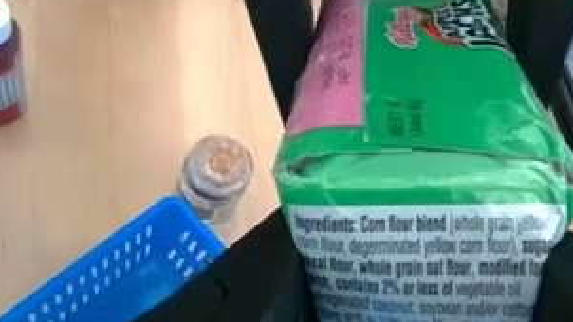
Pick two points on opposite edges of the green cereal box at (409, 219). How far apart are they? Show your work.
Actual span ≈ 3.7 cm
Edge pixels: (288, 223), (571, 216)
Span in pixels = √((571 − 288)² + (223 − 216)²) = 283 px
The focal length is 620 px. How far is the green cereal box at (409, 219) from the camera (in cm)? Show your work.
Depth = focal length × actual span ÷ span in pixels = 620 × 3.7 ÷ 283 = 8.1 cm
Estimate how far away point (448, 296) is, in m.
0.08
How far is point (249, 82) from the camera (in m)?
0.46
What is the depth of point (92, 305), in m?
0.35
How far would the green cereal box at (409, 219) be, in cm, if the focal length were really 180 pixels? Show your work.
Depth = focal length × actual span ÷ span in pixels = 180 × 3.7 ÷ 283 = 2.4 cm
